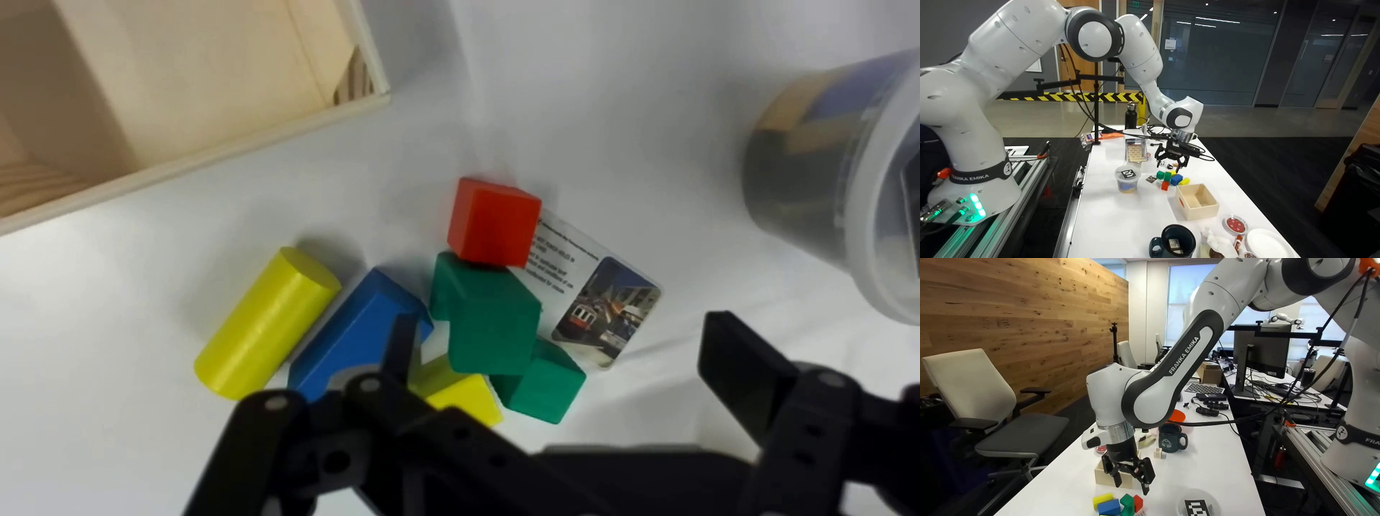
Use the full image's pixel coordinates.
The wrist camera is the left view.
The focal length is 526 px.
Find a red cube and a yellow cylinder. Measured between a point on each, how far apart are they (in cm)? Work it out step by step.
Red cube: at (495, 224), depth ≈ 21.0 cm
Yellow cylinder: at (266, 322), depth ≈ 20.0 cm
Gap in the image plane ≈ 9.6 cm
Depth gap = 21.0 - 20.0 = 1.0 cm
Total distance = sqrt(gap in the image plane^2 + depth gap^2) = sqrt(9.6^2 + 1.0^2) = 9.7 cm
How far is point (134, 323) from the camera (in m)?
0.22
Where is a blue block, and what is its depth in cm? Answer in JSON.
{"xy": [352, 332], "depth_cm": 20.7}
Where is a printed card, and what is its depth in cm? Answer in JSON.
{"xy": [608, 312], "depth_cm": 26.6}
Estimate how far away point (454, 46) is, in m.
0.21
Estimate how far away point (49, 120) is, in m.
0.19
